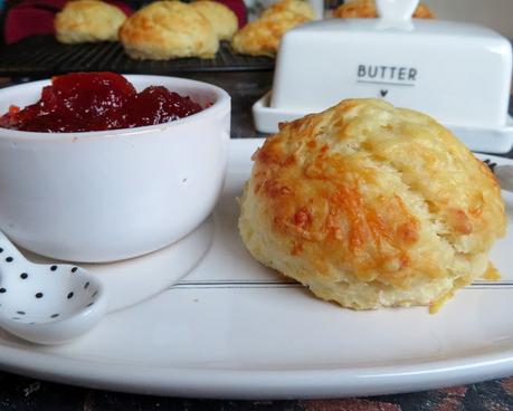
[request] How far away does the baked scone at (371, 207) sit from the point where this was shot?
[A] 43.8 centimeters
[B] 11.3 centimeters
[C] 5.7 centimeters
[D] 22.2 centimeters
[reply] [D]
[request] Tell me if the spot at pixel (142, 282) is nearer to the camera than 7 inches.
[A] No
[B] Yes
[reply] [A]
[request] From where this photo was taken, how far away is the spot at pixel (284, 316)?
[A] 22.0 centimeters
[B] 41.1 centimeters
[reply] [A]
